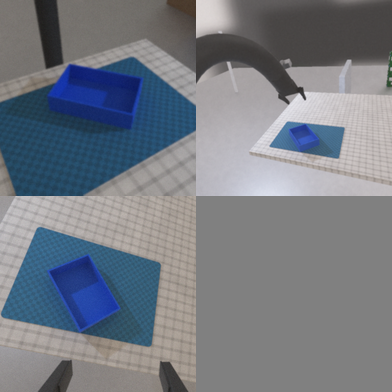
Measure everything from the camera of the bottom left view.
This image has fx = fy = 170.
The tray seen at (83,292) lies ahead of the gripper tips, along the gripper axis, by three hundred thirty-six millimetres.
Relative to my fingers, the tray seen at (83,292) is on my left.
